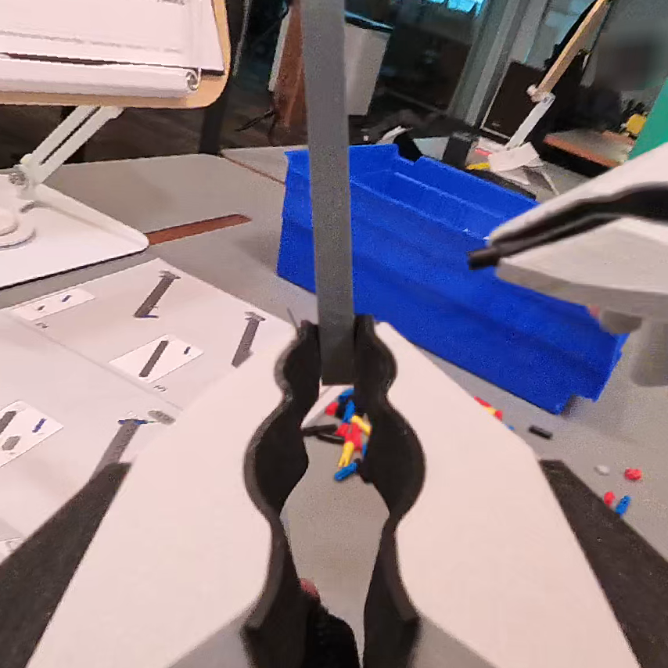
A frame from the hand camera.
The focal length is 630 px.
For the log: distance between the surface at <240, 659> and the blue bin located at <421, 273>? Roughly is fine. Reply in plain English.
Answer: Best guess: 17 in.
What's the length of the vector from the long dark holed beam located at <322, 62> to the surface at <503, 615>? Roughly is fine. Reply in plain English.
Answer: About 4 in, straight-line.
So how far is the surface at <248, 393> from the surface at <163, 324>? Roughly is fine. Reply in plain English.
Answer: Close to 13 in.
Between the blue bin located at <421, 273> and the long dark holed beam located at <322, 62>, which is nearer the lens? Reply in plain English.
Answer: The long dark holed beam is closest.
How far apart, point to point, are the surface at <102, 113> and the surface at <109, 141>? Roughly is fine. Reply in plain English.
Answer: Estimated: 117 in.
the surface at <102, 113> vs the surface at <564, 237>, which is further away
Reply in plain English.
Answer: Farther: the surface at <102, 113>
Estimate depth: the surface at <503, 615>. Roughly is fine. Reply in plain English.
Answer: Close to 3 in.
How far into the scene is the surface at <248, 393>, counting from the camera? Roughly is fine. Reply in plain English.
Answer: 4 in from the camera.
